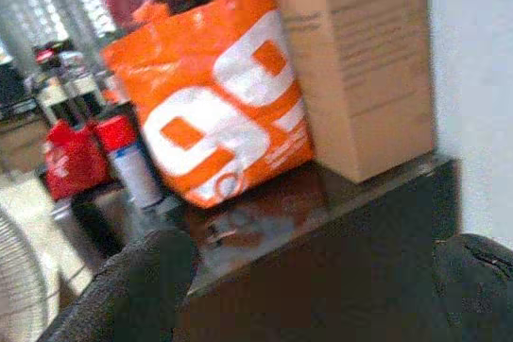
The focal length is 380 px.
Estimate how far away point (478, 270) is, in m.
0.08
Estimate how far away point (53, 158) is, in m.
1.19
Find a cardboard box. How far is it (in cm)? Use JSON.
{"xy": [359, 46], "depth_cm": 54.3}
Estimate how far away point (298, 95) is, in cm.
69.6
